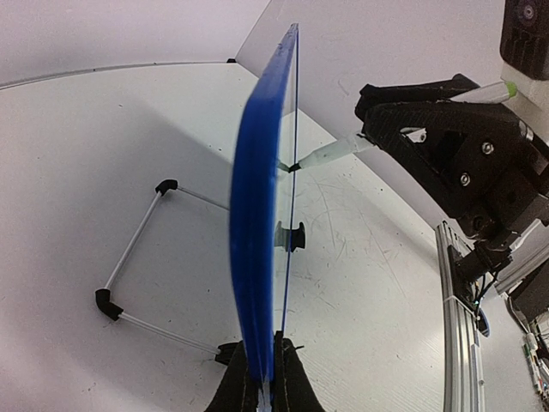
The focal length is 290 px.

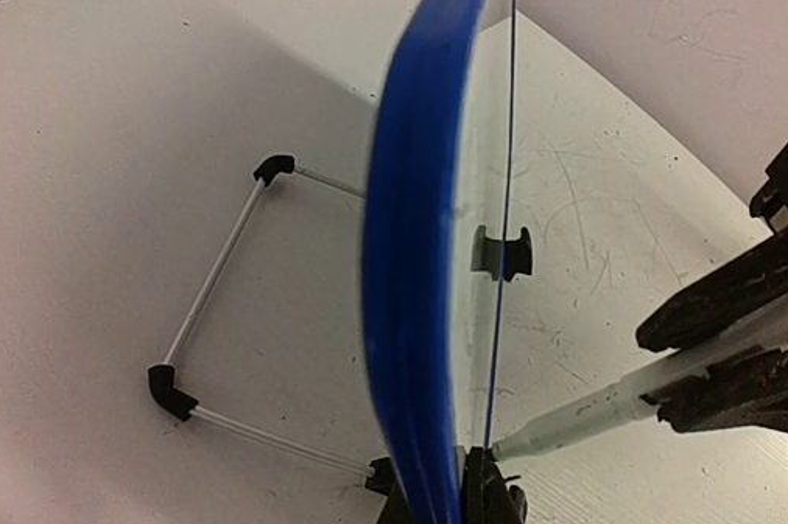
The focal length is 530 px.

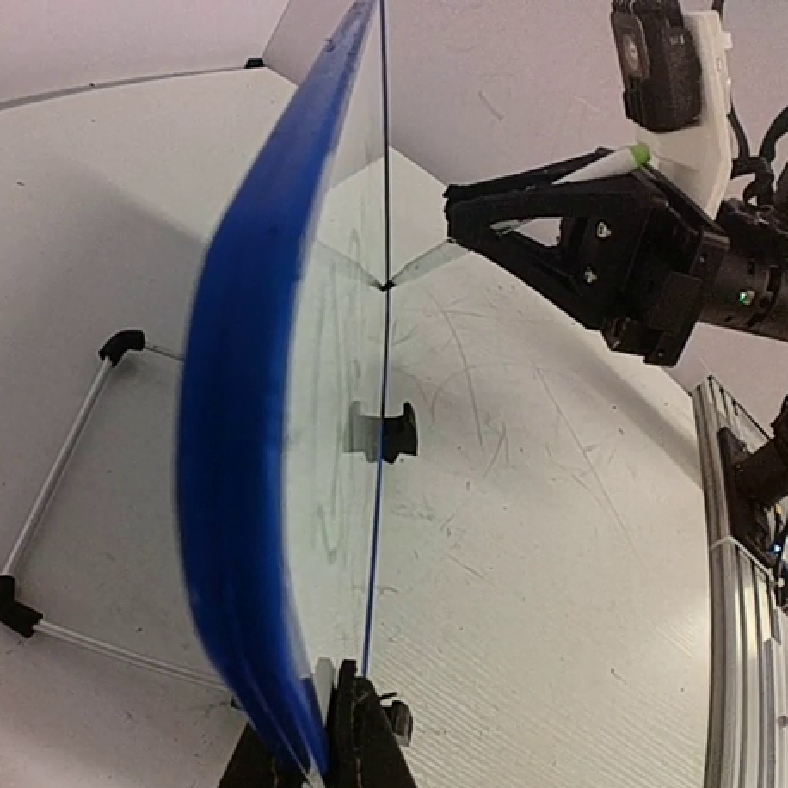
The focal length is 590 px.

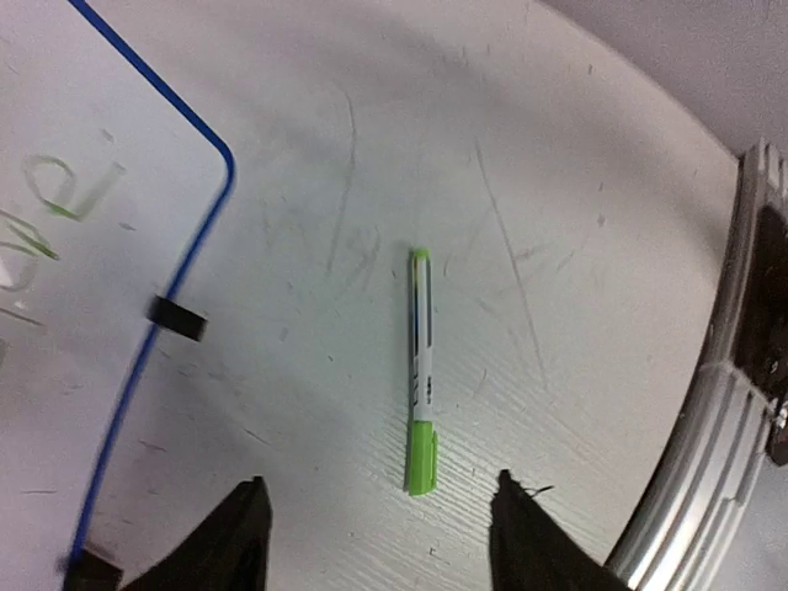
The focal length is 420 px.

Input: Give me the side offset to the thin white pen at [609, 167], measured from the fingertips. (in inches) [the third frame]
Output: 4.7 inches right
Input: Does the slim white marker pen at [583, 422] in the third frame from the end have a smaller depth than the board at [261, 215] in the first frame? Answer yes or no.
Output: no
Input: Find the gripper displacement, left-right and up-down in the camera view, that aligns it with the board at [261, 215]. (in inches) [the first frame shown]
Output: 0.0 inches left and 2.6 inches up
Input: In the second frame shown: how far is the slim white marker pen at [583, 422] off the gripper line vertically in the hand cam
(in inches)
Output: 0.3 inches up
